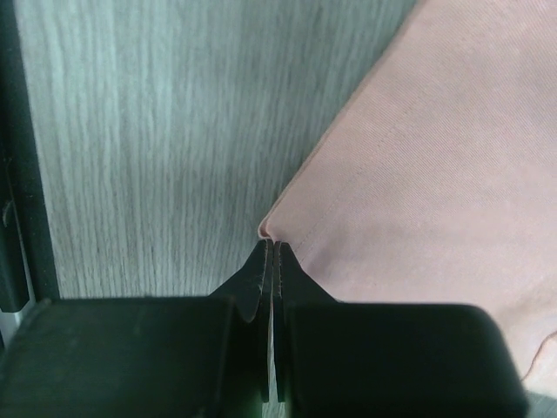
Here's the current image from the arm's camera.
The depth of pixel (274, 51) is 12 cm.
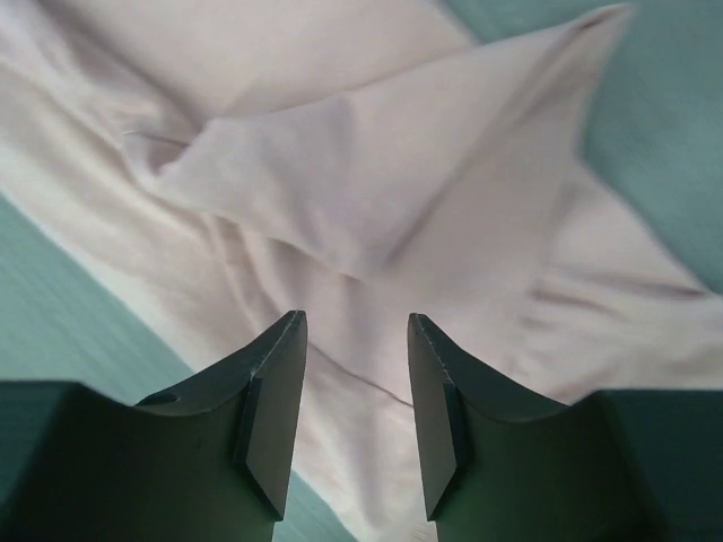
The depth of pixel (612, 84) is 19 cm.
